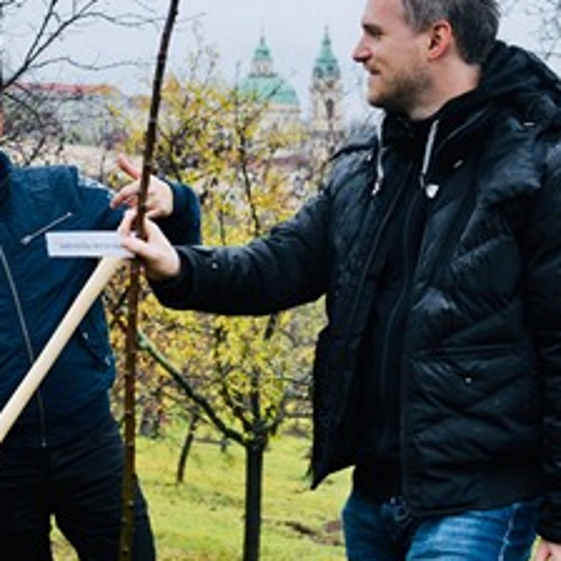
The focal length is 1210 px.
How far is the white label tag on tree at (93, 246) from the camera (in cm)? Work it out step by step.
Edges: (45, 244), (123, 245)
Actual span ≈ 20.8 cm
Span in the image = √((123 - 45)² + (245 - 244)²) = 78 px
Depth = focal length × actual span / span in the image = 1210 × 20.8 / 78 = 322.7 cm
